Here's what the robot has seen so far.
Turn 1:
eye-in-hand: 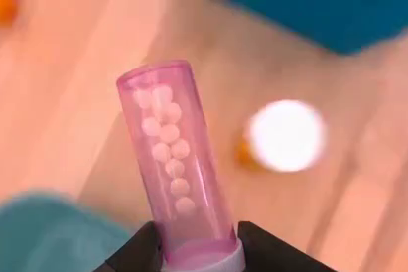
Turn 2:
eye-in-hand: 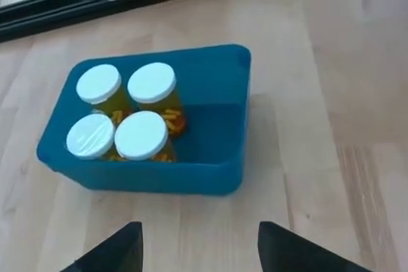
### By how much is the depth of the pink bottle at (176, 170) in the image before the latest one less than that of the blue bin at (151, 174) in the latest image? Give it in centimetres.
17 cm

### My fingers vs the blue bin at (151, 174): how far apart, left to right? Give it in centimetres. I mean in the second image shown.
left 3 cm

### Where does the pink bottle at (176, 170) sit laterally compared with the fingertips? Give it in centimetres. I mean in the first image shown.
left 1 cm

